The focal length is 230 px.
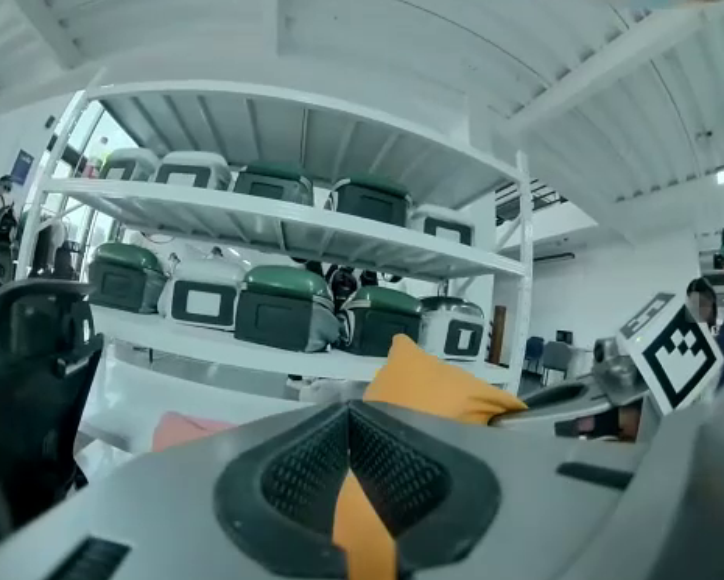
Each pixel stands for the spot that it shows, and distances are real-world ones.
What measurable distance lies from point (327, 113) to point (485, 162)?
664 millimetres

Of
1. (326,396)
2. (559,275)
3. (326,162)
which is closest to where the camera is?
(326,162)

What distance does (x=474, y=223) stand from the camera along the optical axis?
1.014 m

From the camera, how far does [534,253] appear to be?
12.676ft

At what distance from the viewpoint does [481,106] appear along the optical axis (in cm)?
146.5

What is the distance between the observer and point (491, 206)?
1.305m

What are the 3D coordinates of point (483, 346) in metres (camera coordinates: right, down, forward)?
(0.557, 0.262, 1.011)

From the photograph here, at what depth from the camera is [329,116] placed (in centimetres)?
75.6

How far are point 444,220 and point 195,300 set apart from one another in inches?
41.29

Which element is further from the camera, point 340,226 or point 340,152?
point 340,152

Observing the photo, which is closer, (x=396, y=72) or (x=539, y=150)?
(x=396, y=72)

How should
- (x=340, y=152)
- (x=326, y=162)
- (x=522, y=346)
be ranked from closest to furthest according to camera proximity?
(x=522, y=346) → (x=340, y=152) → (x=326, y=162)

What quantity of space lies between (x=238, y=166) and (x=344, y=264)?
0.840 metres

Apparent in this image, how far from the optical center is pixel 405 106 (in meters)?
1.426

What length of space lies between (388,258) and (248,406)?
100.3 cm

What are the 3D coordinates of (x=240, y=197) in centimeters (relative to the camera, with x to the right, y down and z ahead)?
(-34.5, -26.6, 59.1)

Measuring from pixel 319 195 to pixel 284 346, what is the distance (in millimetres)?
940

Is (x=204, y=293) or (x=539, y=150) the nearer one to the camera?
(x=204, y=293)

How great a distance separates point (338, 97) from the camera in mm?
1340

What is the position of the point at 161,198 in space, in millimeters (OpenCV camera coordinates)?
(-590, -268, 526)

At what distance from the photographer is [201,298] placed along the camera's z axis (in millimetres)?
731

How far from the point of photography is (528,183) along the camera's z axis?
2.984ft

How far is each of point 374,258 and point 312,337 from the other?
0.606m
